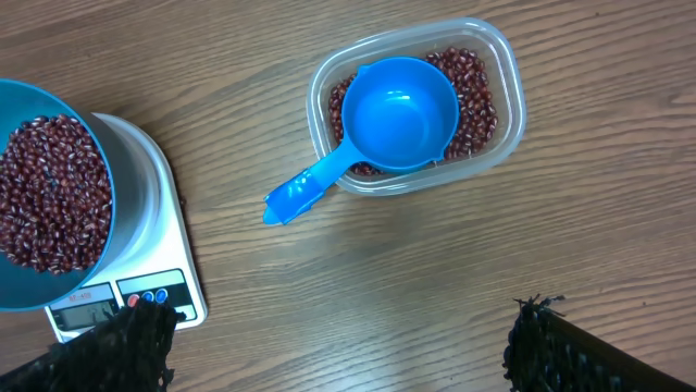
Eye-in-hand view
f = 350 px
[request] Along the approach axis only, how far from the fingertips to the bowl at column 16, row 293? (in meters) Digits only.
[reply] 0.141
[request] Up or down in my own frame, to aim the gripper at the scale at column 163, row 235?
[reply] down
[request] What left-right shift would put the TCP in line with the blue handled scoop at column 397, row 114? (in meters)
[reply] right: 0.044
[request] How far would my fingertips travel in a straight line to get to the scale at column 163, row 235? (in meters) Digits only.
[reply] 0.290
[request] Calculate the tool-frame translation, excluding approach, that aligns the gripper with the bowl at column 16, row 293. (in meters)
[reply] left: 0.255 / down: 0.111
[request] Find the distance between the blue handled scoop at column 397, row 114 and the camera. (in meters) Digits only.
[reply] 0.306
